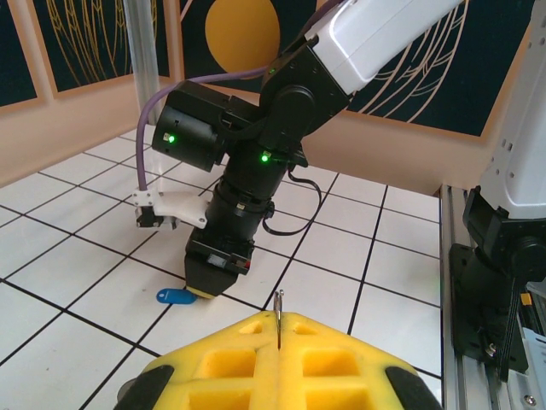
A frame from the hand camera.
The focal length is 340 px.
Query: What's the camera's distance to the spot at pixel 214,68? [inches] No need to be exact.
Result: I'd estimate 31 inches.
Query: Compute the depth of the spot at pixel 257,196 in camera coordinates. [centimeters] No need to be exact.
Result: It's about 32 centimeters away.
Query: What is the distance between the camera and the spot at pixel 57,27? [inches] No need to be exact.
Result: Somewhere near 25 inches.
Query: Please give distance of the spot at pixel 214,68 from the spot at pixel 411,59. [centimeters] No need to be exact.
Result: roughly 42 centimeters
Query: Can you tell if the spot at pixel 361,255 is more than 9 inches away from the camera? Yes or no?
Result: yes
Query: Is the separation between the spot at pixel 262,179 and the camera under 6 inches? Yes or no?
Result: no
